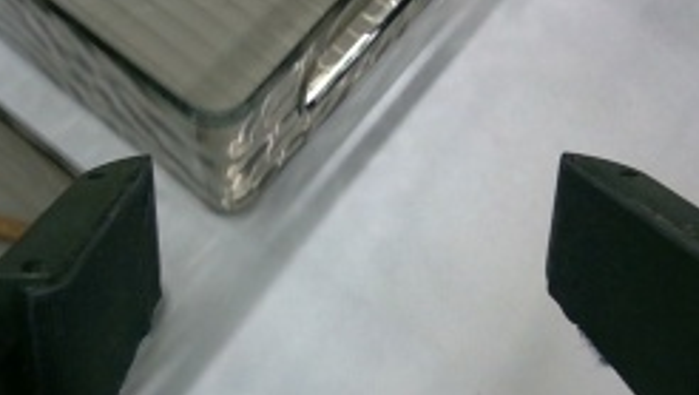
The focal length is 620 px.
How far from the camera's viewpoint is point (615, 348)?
0.297 ft

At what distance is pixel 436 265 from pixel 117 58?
0.13 metres

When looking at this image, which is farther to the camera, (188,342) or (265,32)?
(265,32)

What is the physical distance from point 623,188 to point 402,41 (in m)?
0.17

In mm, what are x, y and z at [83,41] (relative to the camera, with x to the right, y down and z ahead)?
(-68, -40, 150)

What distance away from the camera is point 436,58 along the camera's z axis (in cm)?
25.0

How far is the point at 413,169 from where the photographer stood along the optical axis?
231 mm

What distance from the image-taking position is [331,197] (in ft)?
0.73

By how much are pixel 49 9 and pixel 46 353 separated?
4.44 inches

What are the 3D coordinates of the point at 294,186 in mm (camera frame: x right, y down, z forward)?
(-20, -4, 223)

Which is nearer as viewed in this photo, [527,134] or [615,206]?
[615,206]

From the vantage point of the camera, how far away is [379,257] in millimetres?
218

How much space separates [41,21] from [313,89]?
0.08 meters

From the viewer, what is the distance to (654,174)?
244 mm

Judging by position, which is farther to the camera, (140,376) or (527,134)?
(527,134)

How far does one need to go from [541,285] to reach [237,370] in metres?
0.11

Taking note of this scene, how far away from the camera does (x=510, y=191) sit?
9.18 inches

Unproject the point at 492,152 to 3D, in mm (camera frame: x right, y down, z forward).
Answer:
(54, -18, 238)

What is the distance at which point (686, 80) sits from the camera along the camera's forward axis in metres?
0.26

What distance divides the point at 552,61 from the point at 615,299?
0.615 feet

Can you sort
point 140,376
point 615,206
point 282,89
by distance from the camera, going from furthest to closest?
point 140,376
point 282,89
point 615,206

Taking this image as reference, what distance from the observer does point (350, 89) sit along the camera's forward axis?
0.774 feet

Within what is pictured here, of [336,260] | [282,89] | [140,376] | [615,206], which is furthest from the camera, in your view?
[336,260]
